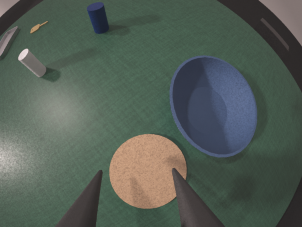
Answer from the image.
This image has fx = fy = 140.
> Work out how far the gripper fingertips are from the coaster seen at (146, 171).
3.7 centimeters
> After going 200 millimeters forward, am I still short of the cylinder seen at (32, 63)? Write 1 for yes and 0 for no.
0
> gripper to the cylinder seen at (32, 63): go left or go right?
Left
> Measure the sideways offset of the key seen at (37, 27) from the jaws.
24.5 centimeters to the left
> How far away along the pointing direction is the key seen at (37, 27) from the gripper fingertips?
24.1 centimeters
